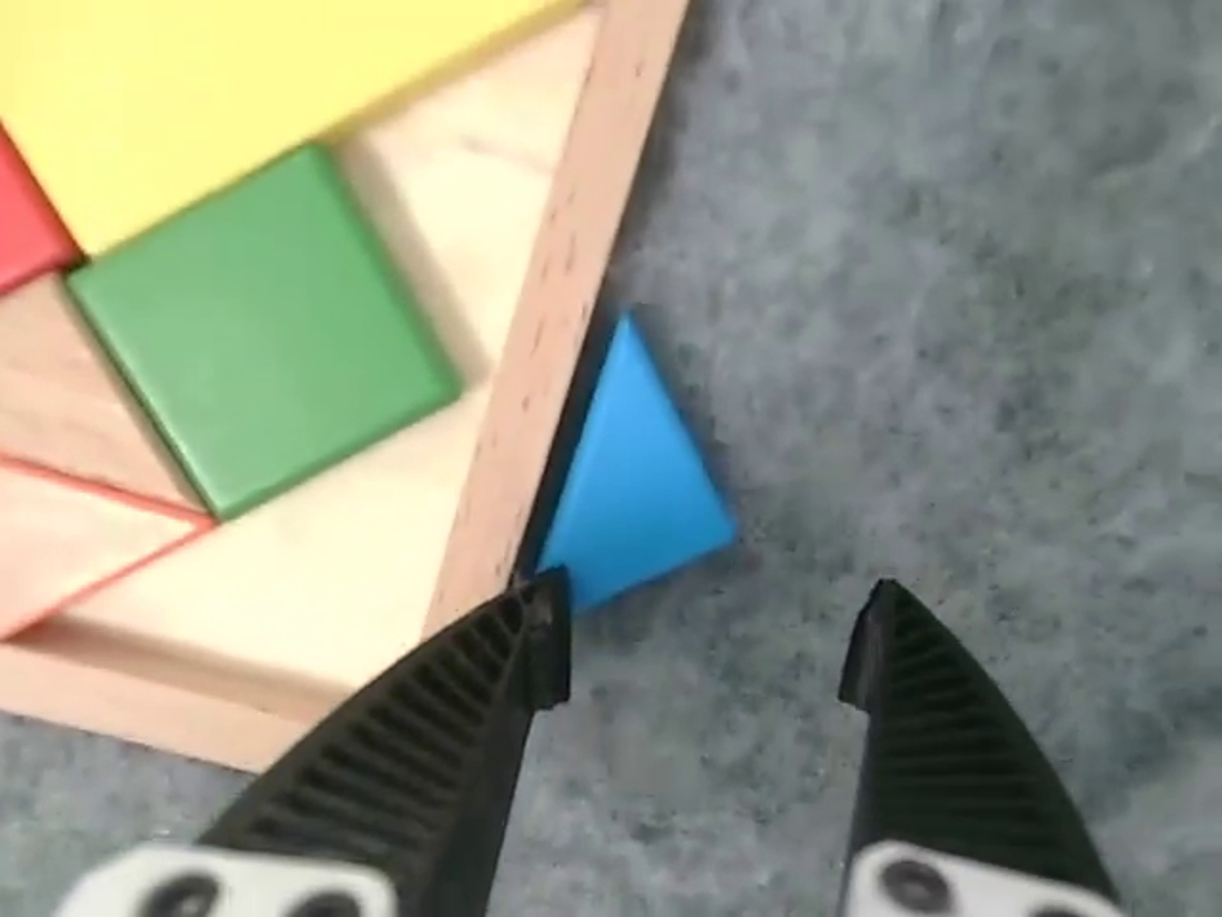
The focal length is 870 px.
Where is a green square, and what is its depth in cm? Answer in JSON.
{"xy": [273, 342], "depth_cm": 10.8}
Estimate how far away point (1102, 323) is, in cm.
12.3
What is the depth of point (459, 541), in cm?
11.7
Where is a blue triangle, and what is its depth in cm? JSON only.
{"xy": [642, 511], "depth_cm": 11.9}
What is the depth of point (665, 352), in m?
0.122
